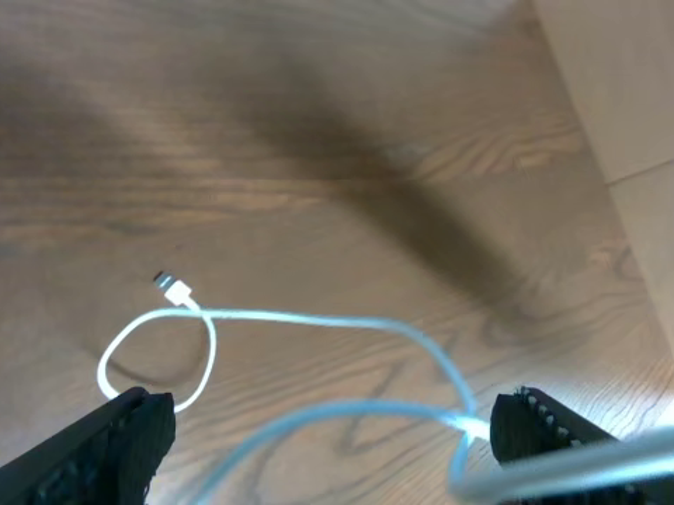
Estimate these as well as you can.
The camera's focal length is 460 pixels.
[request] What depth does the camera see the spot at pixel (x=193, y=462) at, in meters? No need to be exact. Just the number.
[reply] 0.33
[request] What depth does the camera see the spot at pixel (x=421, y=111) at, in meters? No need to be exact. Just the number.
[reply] 0.59
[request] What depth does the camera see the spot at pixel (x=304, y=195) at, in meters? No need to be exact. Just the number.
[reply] 0.45
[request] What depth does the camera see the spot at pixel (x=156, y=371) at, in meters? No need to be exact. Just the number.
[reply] 0.33
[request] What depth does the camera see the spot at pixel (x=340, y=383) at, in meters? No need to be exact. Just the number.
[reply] 0.42
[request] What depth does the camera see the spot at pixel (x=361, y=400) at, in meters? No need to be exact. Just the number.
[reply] 0.43
